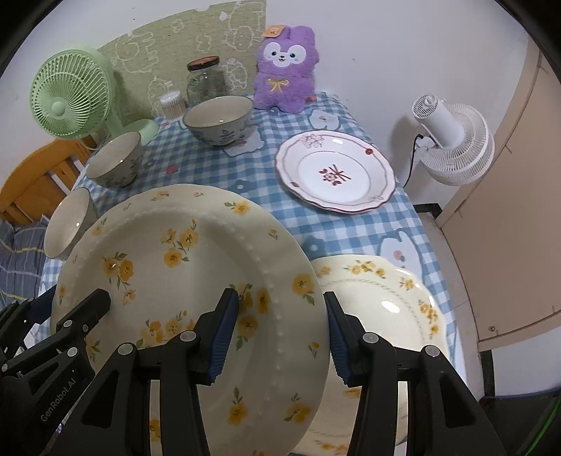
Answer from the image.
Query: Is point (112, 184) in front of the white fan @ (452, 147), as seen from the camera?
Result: Yes.
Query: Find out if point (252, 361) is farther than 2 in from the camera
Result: Yes.
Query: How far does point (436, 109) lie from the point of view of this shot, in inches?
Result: 14.0 in.
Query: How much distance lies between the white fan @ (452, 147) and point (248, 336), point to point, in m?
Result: 0.679 m.
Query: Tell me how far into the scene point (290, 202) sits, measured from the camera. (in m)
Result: 0.291 m.
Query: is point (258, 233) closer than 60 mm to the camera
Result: No.
